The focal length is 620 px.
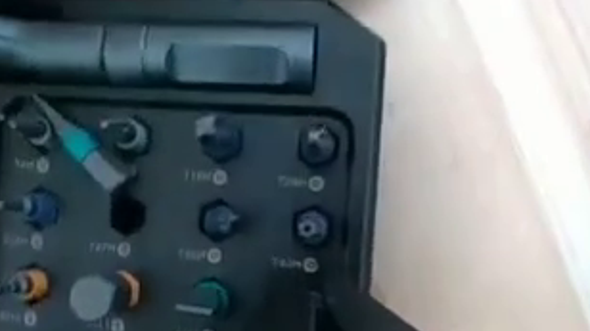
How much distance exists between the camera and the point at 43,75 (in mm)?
118

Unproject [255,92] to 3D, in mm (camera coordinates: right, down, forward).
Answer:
(-7, -13, 114)

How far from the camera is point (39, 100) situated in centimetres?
11.6

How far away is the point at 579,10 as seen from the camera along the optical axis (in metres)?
0.13

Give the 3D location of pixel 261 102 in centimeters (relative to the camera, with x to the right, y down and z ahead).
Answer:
(-0.6, -1.1, 11.2)

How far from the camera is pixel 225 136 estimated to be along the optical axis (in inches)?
4.38

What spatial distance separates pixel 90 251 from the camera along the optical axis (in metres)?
0.11

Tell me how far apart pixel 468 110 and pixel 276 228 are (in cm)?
4.8

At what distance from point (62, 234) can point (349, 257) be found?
2.11 inches

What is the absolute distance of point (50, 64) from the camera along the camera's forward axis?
0.378ft

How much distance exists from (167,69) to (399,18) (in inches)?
1.98

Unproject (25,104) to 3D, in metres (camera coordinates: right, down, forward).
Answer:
(-0.052, -0.012, 0.117)

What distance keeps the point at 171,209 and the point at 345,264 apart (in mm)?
33

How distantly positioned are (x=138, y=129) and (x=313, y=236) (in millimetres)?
37

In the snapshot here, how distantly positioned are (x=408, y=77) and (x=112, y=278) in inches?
2.82

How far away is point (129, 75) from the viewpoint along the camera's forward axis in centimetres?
11.4

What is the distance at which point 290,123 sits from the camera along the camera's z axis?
114 millimetres

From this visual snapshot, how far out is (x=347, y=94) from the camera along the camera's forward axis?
0.369 feet
